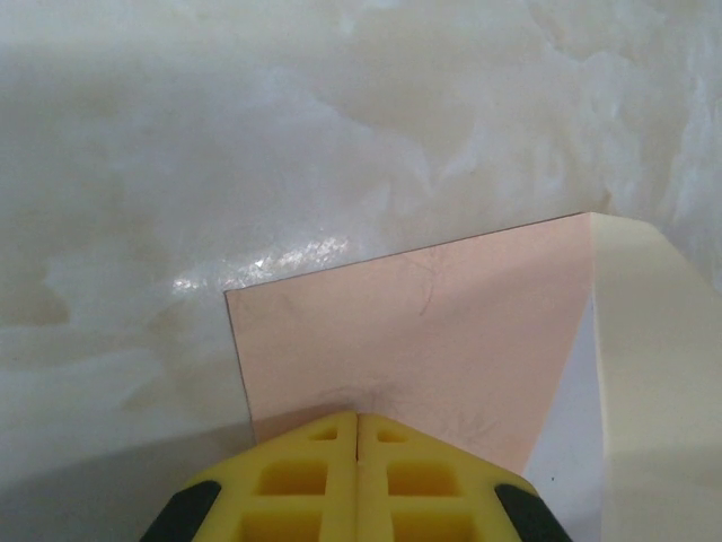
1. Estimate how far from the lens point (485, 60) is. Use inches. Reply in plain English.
Along the camera's viewing axis, point (485, 60) is 4.5in out.
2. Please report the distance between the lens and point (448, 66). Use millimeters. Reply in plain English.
Point (448, 66) sits 108mm from the camera.
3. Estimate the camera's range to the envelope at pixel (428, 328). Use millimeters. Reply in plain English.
From where the picture was taken, the envelope at pixel (428, 328) is about 105mm away.
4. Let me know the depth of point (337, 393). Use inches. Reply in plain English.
Seen from the camera, point (337, 393) lies at a depth of 3.7in.
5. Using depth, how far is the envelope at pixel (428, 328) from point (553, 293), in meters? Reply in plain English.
A straight line from the envelope at pixel (428, 328) to point (553, 293) would be 0.047m long.
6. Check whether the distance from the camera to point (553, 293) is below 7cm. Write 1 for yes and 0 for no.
0
